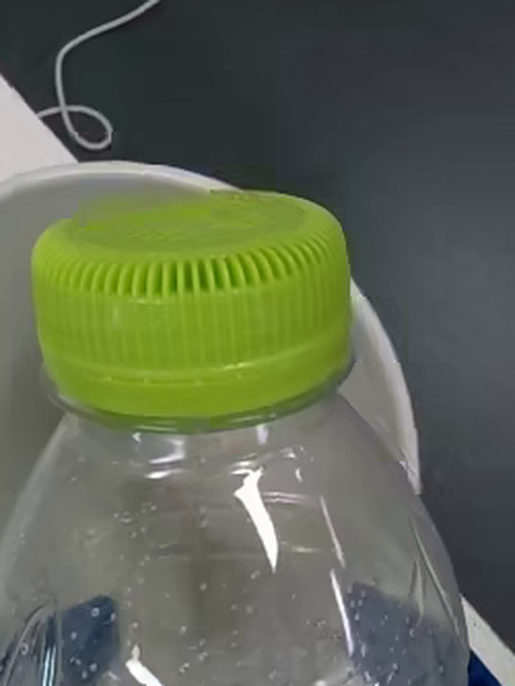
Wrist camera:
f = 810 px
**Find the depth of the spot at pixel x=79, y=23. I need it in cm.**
It's about 144.5cm away.

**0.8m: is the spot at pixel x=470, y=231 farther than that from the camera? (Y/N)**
Y

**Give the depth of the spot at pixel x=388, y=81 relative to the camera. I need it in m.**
It's 1.371m away.

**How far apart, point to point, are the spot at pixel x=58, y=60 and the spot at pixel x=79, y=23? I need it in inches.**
About 3.2in.

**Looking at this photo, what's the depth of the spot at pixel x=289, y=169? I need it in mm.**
I'd say 1338mm.

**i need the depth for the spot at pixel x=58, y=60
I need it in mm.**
Roughly 1425mm from the viewpoint.

